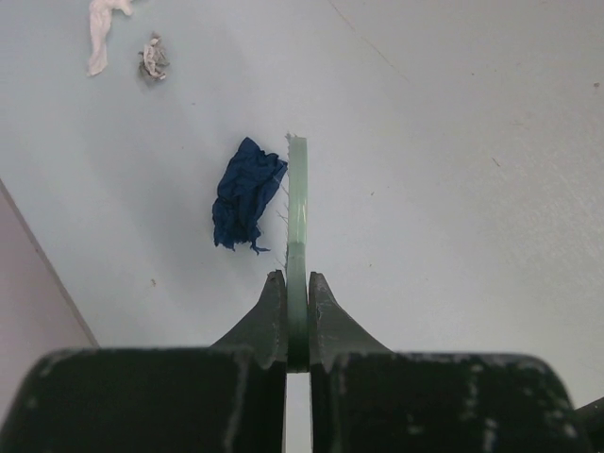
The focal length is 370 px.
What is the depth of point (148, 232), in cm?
41.2
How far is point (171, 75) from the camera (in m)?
0.395
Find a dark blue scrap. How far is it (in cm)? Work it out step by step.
Pixel: (250, 183)
Opposite edges: (236, 242), (259, 148)
Size in the image = √((259 - 236)² + (242 - 148)²) = 97 px
Physical size ≈ 10.0 cm
Depth = focal length × physical size / size in the image = 370 × 10.0 / 97 = 38.1 cm
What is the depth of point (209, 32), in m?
0.384
